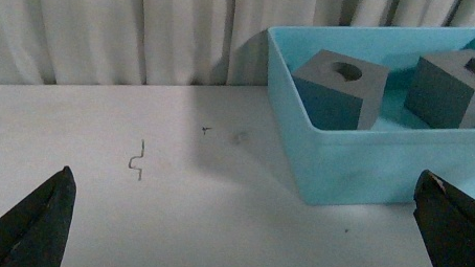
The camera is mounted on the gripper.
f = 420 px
Query: How far away along the pointing direction is the round-recess cube at x=340, y=88 from the gripper fingertips in centimeters?
Result: About 32.8 cm.
Query: How far away along the pointing direction is the box at x=388, y=160 from the gripper fingertips in centimeters?
Result: About 22.9 cm.
Query: Left or right: where is the round-recess cube at x=340, y=88 relative to the jaws?
Result: Hmm, right.
Query: Left or right: where is the box at x=388, y=160 relative to the jaws?
Result: Going by the photo, right.
